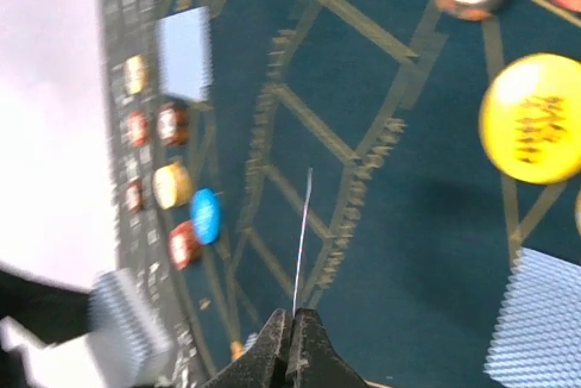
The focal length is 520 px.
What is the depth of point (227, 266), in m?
0.461
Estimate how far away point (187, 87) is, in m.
0.479
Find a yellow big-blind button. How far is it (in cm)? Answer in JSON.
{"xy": [544, 108], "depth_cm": 20.6}
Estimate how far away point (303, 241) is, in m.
0.362
